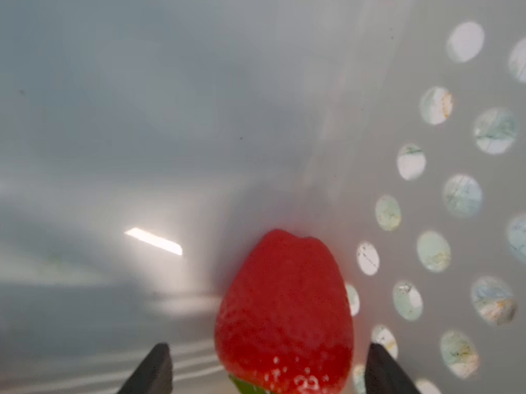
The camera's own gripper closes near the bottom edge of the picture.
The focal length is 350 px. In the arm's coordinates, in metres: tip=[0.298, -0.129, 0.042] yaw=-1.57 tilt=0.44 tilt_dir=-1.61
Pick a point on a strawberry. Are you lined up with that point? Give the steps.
Strawberry: at (284, 315)
Spot straight below the gripper: (261, 363)
Gap right in the picture ~ 0.009 m
Gap up in the picture ~ 0.011 m
Picture right, in the arm's axes = (cos(yaw), sin(yaw)) = (cos(-1.57), sin(-1.57)) = (0.001, -1.000)
Picture up, in the arm's axes = (-sin(yaw), cos(yaw)) = (1.000, 0.001)
Move = gap right * picture right + gap up * picture up = 0.009 * (0.001, -1.000) + 0.011 * (1.000, 0.001) = (0.011, -0.009) m
Target = tip + move = (0.298, -0.129) + (0.011, -0.009) = (0.309, -0.138) m
Length of the move = sqrt(0.011**2 + (-0.009)**2) = 0.014 m
Lined up (within 0.02 m)? 0.014 < 0.02, so yes
